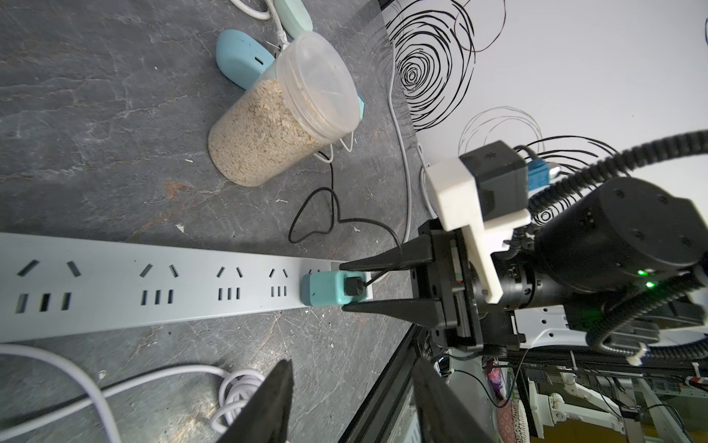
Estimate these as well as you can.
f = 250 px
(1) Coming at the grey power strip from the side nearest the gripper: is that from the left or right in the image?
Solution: right
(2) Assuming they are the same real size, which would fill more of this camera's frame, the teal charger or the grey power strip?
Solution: the grey power strip
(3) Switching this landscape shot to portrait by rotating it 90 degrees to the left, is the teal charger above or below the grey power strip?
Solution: above
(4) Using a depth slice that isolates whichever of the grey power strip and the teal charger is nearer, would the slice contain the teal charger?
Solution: no
